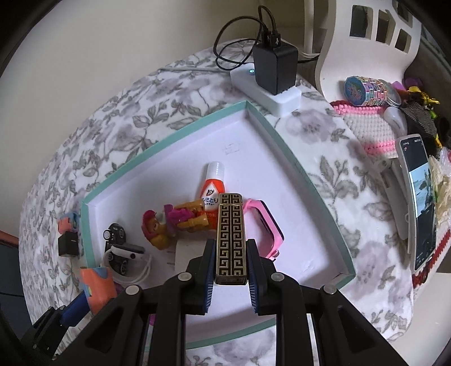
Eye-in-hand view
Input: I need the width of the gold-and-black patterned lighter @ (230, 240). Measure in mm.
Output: 20 mm
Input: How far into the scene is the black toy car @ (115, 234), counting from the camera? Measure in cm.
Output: 17.4 cm
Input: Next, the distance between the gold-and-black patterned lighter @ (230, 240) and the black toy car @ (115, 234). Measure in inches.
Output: 5.9 in
